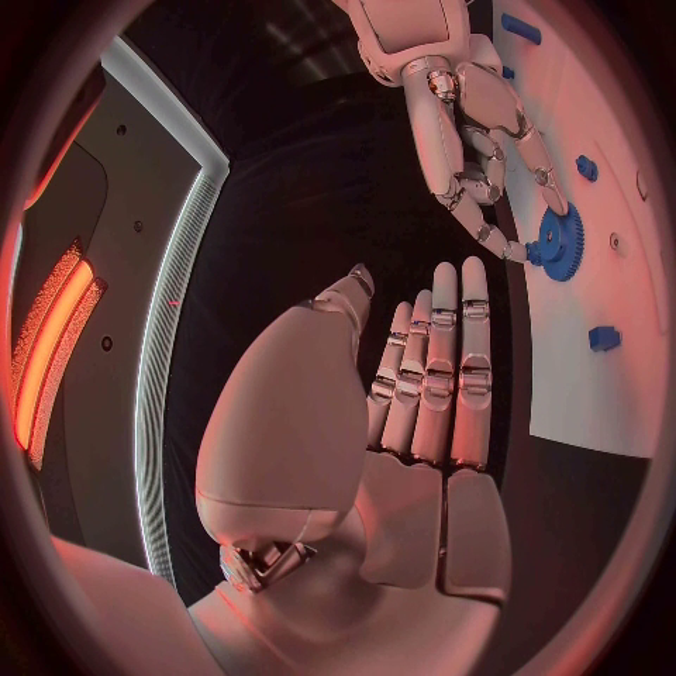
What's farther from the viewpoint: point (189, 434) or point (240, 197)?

point (240, 197)

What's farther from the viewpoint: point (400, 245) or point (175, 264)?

point (175, 264)

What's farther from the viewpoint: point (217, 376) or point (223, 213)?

point (223, 213)

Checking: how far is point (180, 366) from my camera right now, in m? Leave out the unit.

0.928

